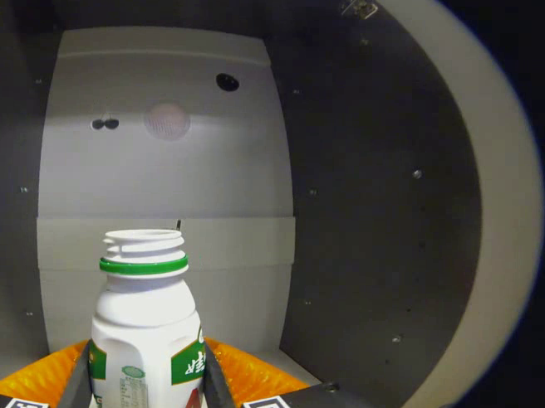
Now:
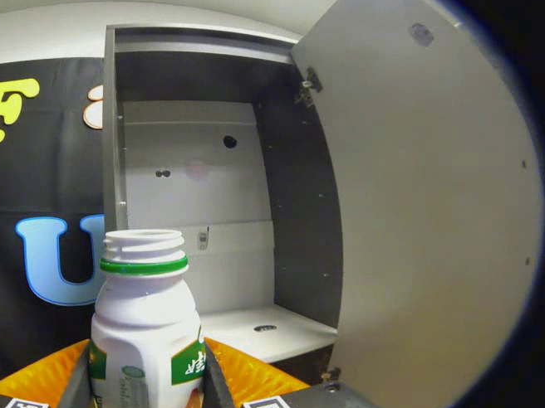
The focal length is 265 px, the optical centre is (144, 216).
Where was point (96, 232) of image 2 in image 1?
hidden
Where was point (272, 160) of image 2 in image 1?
[300, 113]
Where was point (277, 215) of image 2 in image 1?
[304, 207]
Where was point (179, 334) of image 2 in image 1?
on the gripper
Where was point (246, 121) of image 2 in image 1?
[255, 59]
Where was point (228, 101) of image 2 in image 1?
[226, 33]
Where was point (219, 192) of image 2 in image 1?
[205, 161]
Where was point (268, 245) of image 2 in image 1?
[284, 258]
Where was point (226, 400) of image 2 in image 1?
on the gripper
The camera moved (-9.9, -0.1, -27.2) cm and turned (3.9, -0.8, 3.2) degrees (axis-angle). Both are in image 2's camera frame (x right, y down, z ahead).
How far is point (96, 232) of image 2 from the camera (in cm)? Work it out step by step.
In image 1: hidden, so can't triangulate
Depth by eye: about 75.3 cm
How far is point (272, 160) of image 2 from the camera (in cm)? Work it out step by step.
In image 1: (300, 113)
Lens distortion: too large to triangulate
Depth by eye: about 57.9 cm
